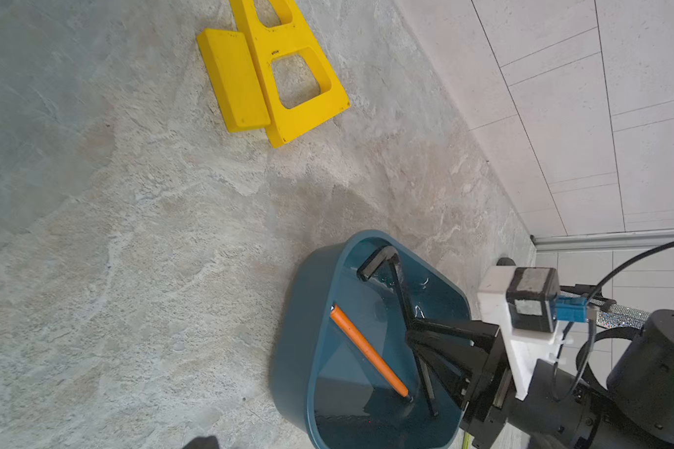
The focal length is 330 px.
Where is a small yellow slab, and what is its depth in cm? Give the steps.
Position in the image: (226, 54)
Edge pixels: (213, 85), (255, 71)
Apparent size = sqrt((255 - 213)^2 + (85 - 71)^2) = 44 px
Real size ≈ 3.1 cm
Distance = focal length * real size / apparent size = 330 * 3.1 / 44 = 23.2 cm
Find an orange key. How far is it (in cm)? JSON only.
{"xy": [347, 326], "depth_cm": 30.7}
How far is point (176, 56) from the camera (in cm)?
21.2
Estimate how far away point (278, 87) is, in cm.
27.1
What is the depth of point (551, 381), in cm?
25.7
